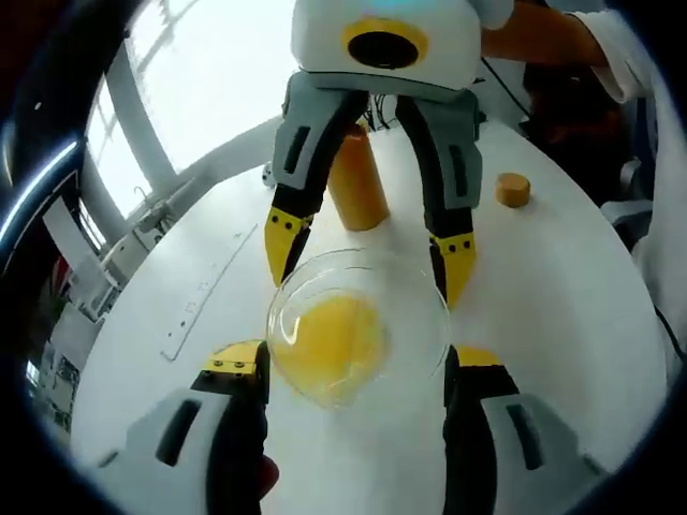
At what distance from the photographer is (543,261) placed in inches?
6.61

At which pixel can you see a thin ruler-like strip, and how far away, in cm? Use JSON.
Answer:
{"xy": [204, 307], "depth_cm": 28.6}

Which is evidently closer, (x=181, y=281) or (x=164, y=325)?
(x=164, y=325)

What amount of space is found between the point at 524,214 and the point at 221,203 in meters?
0.760

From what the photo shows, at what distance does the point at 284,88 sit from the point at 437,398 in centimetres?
136.7

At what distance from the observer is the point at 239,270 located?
0.323m

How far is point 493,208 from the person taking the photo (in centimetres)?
24.2

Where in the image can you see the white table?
[580, 311]

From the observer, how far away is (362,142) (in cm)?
23.3

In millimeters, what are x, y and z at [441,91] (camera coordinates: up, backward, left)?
(71, -79, -41)

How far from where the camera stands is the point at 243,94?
101.6 centimetres

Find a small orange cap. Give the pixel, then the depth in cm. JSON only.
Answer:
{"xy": [513, 189], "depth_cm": 21.4}

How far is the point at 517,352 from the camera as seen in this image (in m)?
0.127

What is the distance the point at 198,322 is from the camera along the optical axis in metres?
0.266

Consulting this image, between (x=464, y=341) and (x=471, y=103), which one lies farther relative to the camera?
(x=464, y=341)

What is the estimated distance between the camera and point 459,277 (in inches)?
4.99

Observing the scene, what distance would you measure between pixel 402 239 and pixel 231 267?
27.3 cm

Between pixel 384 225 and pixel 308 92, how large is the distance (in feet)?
0.687

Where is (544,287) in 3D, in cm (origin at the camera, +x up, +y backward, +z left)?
(-3.5, -15.1, -17.8)

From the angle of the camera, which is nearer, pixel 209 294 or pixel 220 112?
pixel 209 294

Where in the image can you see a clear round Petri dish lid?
(413, 307)
